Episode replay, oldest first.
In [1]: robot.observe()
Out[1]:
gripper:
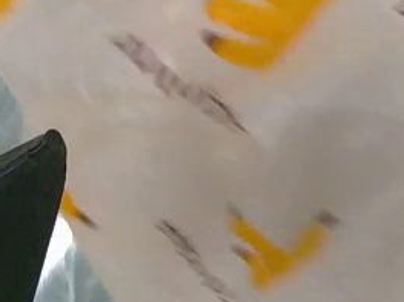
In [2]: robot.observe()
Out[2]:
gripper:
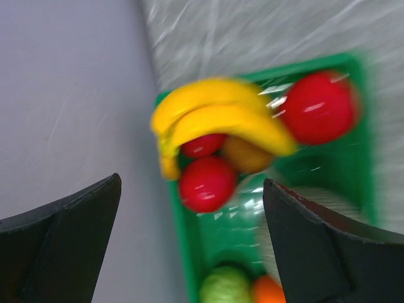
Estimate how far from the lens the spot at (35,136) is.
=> 8.6 inches
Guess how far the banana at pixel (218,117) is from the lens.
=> 9.5 inches
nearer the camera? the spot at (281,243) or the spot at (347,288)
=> The spot at (347,288)
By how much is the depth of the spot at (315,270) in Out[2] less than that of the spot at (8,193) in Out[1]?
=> 1.7 inches
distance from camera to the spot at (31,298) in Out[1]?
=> 5.4 inches
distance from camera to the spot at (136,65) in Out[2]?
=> 14.7 inches
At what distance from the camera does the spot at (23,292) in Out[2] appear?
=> 2.9 inches
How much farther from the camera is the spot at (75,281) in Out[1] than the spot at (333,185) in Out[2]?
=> 3.0 inches
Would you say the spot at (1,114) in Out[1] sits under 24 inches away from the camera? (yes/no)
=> Yes
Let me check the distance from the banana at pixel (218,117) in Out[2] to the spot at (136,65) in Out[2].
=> 7.8 inches
